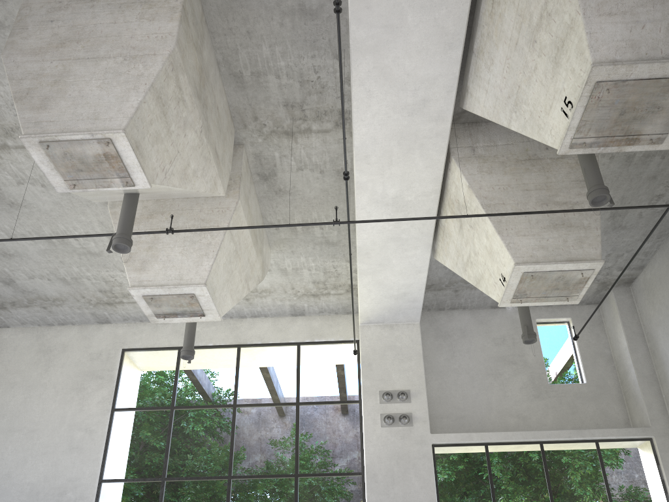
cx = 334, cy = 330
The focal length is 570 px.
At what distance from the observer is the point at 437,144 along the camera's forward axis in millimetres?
8539

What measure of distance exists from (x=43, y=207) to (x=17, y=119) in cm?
214

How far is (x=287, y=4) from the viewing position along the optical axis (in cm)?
741

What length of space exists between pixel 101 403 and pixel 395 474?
7.21 metres

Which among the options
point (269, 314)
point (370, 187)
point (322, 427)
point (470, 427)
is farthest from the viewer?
point (322, 427)

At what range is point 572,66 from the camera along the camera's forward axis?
5.56 m

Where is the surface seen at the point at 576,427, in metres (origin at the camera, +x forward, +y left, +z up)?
(12.83, -5.41, -2.17)

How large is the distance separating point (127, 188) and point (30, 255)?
23.6 feet

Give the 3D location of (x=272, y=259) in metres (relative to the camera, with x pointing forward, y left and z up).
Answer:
(12.36, 1.33, 1.54)

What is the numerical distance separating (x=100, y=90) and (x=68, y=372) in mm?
9884

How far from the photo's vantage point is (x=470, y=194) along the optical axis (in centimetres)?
858

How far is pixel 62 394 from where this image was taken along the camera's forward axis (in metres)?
13.9

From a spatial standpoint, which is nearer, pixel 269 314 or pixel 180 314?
pixel 180 314

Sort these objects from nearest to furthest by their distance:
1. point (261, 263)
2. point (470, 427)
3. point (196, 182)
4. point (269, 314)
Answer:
1. point (196, 182)
2. point (261, 263)
3. point (470, 427)
4. point (269, 314)

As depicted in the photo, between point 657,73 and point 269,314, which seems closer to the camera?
point 657,73

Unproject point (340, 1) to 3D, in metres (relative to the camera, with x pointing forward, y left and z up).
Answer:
(5.62, -0.06, 3.22)

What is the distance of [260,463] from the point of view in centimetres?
2957

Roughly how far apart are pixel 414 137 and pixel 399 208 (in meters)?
1.58

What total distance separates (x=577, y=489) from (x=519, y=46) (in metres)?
28.2

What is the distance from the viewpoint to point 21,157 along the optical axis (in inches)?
381

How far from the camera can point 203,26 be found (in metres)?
7.41

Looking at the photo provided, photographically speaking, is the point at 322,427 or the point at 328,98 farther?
the point at 322,427

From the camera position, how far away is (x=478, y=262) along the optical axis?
358 inches
